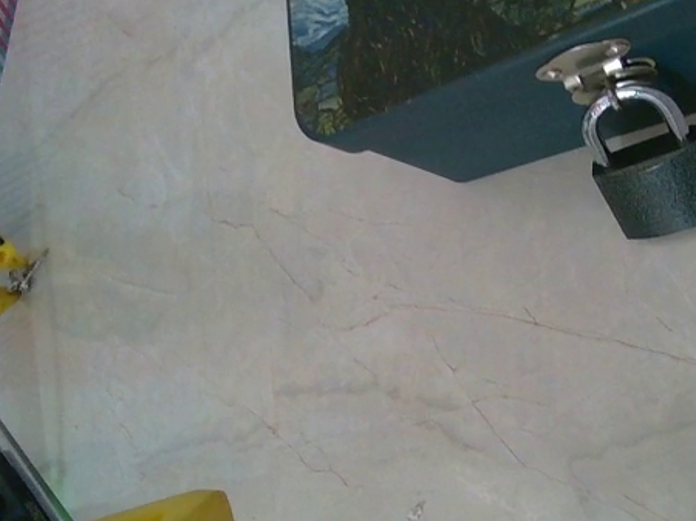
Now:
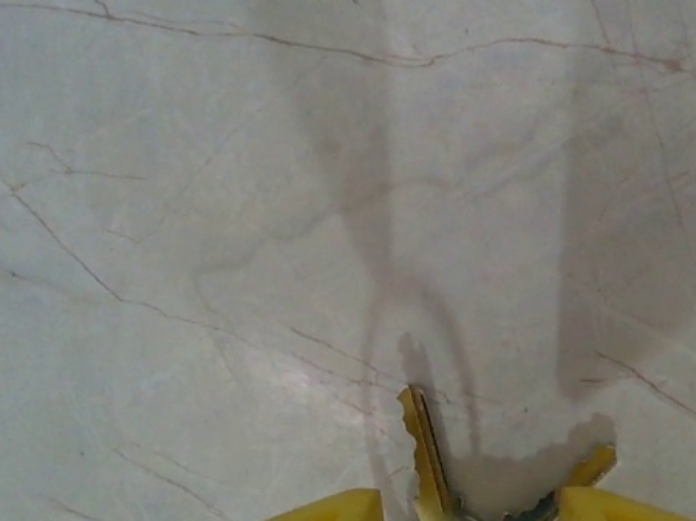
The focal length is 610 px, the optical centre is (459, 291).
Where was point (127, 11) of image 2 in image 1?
[546, 322]
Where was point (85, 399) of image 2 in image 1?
[498, 520]
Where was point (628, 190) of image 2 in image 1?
out of view
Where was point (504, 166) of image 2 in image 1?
out of view
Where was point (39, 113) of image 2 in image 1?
[492, 366]
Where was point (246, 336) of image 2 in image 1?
[597, 496]
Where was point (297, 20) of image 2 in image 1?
[637, 335]
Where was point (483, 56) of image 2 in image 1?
out of view
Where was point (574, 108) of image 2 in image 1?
out of view
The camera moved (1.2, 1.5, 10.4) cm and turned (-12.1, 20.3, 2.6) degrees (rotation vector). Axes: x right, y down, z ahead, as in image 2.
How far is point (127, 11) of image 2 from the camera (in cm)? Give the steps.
Match in image 1: (546, 322)
Lens distortion: small
With the camera's turn undone = (546, 322) rotated by (12.1, -20.3, -2.6) degrees = (325, 191)
Shift in x = 325 - 127 = 198 px
Pixels from centre = 325 - 459 = -134 px
Depth = (focal length * move right - pixels from centre * move ahead) / shift = (610 * 1.2 - (-134) * 10.4) / 198 = (732 - (-1393.6)) / 198 = 2125.6 / 198 = 10.7 cm
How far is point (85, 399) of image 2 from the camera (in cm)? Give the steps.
Match in image 1: (498, 520)
Lens distortion: small
With the camera's turn undone = (498, 520) rotated by (12.1, -20.3, -2.6) degrees = (287, 389)
Shift in x = 287 - 85 = 202 px
Pixels from centre = 287 - 459 = -172 px
Depth = (focal length * move right - pixels from centre * move ahead) / shift = (610 * 1.2 - (-172) * 10.4) / 202 = (732 - (-1788.8)) / 202 = 2520.8 / 202 = 12.5 cm
